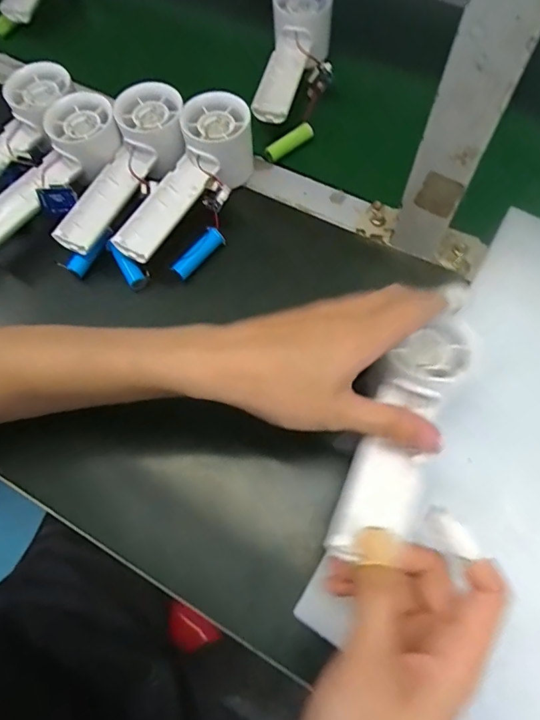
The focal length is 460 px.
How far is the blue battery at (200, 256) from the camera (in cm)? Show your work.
Opposite edges: (176, 274), (220, 232)
True size ~ 5.0 cm
Size in pixels = sqrt((220 - 176)**2 + (274 - 232)**2) = 61 px
Depth = focal length * true size / size in pixels = 460 * 5.0 / 61 = 37.7 cm
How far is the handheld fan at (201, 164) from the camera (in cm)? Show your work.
Opposite edges: (236, 95), (145, 264)
True size ~ 15.8 cm
Size in pixels = sqrt((236 - 145)**2 + (264 - 95)**2) = 192 px
Depth = focal length * true size / size in pixels = 460 * 15.8 / 192 = 37.9 cm
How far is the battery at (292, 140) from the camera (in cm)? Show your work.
Opposite edges: (266, 158), (311, 127)
True size ~ 5.3 cm
Size in pixels = sqrt((311 - 266)**2 + (158 - 127)**2) = 55 px
Depth = focal length * true size / size in pixels = 460 * 5.3 / 55 = 44.3 cm
